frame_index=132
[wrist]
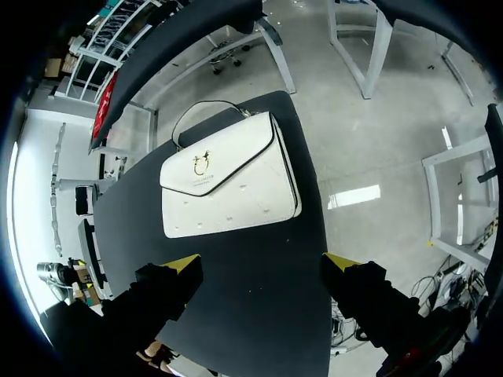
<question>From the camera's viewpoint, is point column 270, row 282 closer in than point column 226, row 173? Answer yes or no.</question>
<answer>no</answer>
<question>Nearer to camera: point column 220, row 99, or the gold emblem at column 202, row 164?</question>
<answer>the gold emblem at column 202, row 164</answer>
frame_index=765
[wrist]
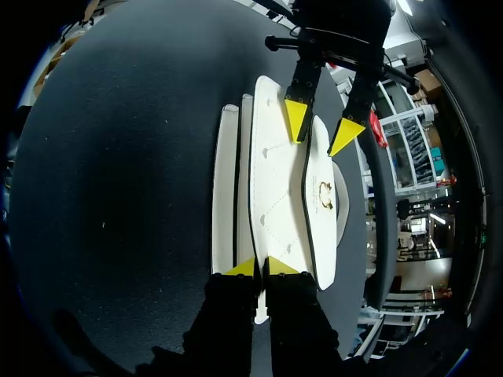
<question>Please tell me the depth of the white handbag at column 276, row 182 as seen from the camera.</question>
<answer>0.116 metres</answer>
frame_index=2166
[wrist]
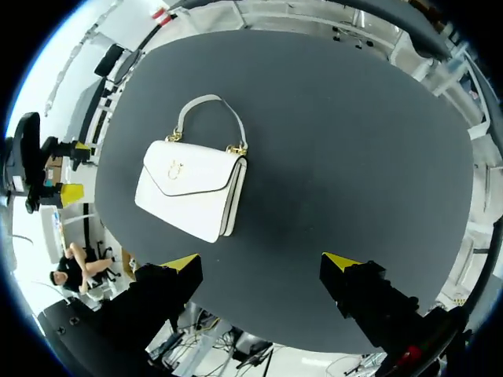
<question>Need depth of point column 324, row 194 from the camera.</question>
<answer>0.247 metres</answer>
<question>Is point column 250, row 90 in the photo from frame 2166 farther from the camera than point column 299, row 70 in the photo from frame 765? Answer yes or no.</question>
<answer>yes</answer>
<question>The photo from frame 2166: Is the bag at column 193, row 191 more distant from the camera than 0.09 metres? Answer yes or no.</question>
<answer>yes</answer>
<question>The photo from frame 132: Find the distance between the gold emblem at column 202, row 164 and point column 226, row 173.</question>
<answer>0.040 metres</answer>
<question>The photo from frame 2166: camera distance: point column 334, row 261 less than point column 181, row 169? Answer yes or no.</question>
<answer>yes</answer>
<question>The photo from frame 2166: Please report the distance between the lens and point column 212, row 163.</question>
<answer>0.223 metres</answer>
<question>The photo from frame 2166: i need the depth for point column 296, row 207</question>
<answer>0.256 metres</answer>
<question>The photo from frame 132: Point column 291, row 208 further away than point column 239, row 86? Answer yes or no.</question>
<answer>no</answer>
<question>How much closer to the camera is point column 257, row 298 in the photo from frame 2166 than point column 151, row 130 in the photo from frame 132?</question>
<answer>1.173 metres</answer>
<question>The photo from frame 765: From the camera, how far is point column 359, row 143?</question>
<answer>0.931 metres</answer>
